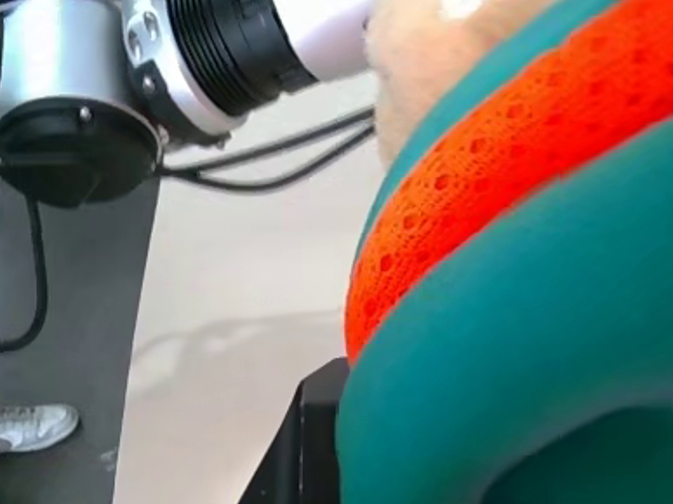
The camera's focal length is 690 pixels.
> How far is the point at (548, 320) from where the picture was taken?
Estimated at 0.049 metres.
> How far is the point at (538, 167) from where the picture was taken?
Estimated at 0.056 metres.
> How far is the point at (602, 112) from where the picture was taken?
Estimated at 0.055 metres.
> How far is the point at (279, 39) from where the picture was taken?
Estimated at 0.254 metres.
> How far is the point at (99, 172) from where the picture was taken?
Estimated at 0.271 metres.
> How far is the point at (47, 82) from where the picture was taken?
Estimated at 0.250 metres.
